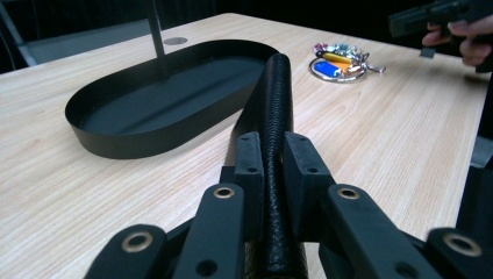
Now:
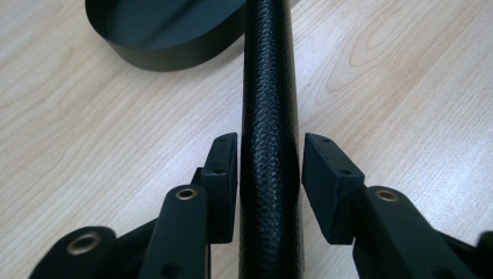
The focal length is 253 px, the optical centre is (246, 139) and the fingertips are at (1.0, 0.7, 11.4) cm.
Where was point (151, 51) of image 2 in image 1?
[123, 137]
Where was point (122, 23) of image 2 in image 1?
[96, 122]
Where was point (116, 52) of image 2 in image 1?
[81, 143]
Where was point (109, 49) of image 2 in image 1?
[75, 141]
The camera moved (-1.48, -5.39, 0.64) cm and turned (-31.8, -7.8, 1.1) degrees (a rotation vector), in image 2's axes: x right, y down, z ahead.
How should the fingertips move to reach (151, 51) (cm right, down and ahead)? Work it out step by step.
Same point in image 1: (123, 137)
Lens distortion: small
Corrected for the turn = (123, 137) rotated by (31.8, 7.8, -1.1) degrees = (145, -13)
Disparity in y = -13 - 51 = -64 px
Pixels from centre = -13 - 139 = -152 px
Depth = (focal length * move down - pixels from centre * move ahead) / disparity = (253 * (-5.39) - (-152) * 0.64) / (-64) = (-1363.67 - (-97.28)) / (-64) = -1266.39 / (-64) = 19.8 cm
Right of the camera = (x - centre x) * depth / focal length = (151 - 246) * 19.8 / 253 = -7.4 cm
Down from the camera = (y - centre y) * depth / focal length = (51 - 139) * 19.8 / 253 = -6.9 cm
From the fingertips = (right, down, depth) - fingertips = (-7.4, -6.9, 19.8) - (1.0, 0.7, 11.4) = (-8.4, -7.6, 8.4) cm
Between the fingers? no
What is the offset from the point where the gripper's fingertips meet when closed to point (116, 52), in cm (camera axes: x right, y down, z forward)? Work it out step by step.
Same point in image 1: (81, 143)
Lens distortion: small
Corrected for the turn = (81, 143) rotated by (31.8, 7.8, -1.1) degrees = (105, -3)
Disparity in y = -3 - 52 = -55 px
Pixels from centre = -3 - 139 = -142 px
Depth = (focal length * move down - pixels from centre * move ahead) / disparity = (253 * (-5.39) - (-142) * 0.64) / (-55) = (-1363.67 - (-90.88)) / (-55) = -1272.79 / (-55) = 23.1 cm
Right of the camera = (x - centre x) * depth / focal length = (116 - 246) * 23.1 / 253 = -11.9 cm
Down from the camera = (y - centre y) * depth / focal length = (52 - 139) * 23.1 / 253 = -7.9 cm
From the fingertips = (right, down, depth) - fingertips = (-11.9, -7.9, 23.1) - (1.0, 0.7, 11.4) = (-12.9, -8.6, 11.7) cm
Between the fingers? no
